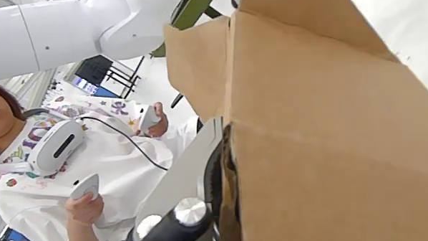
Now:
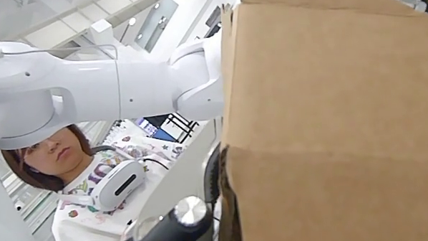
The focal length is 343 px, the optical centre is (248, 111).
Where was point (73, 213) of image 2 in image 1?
[11, 182]
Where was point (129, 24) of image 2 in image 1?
out of view
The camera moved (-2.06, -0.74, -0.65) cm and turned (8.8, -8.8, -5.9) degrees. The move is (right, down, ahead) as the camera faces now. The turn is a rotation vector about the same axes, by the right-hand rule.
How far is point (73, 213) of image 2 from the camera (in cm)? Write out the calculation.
In image 1: (11, 182)
Lens distortion: too large to triangulate
Estimated depth ~ 87.8 cm
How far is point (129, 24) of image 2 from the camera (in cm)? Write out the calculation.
In image 1: out of view, so can't triangulate
Estimated depth ~ 625.1 cm
